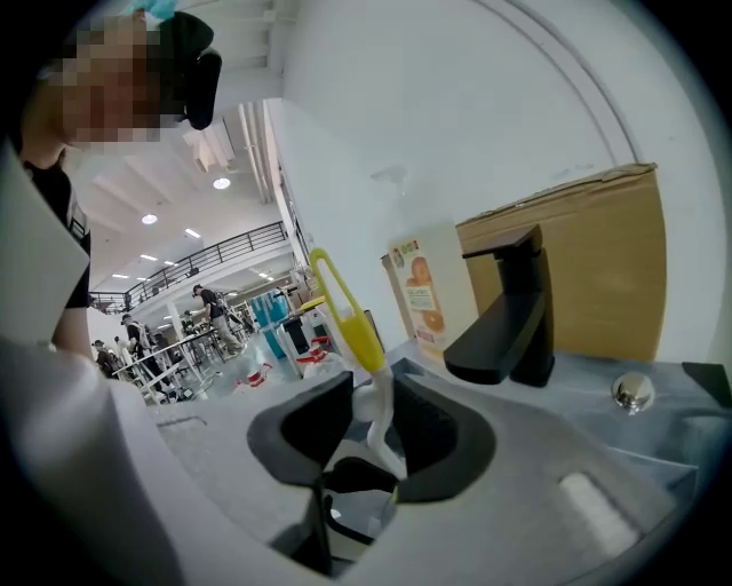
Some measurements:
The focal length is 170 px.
- Less than 10 centimeters between the lens and the surface at column 412, row 215? Yes or no?
- no
- Less than 50 centimeters between the lens and the surface at column 372, row 287? Yes or no?
- no
- Less than 750 centimeters between the lens and the surface at column 247, row 244? Yes or no?
- yes
- Less than 300 centimeters between the lens and the surface at column 308, row 214? Yes or no?
- yes
- Less than 49 centimeters between the lens and the surface at column 440, row 342? Yes or no?
- yes
- Less than 200 centimeters between the lens and the surface at column 271, row 164? Yes or no?
- no
- What's the 3D distance the surface at column 247, row 244 to the surface at column 308, row 214?
- 462.6 centimeters
- Tell me the distance from the camera to the surface at column 388, row 402.
- 9.4 centimeters
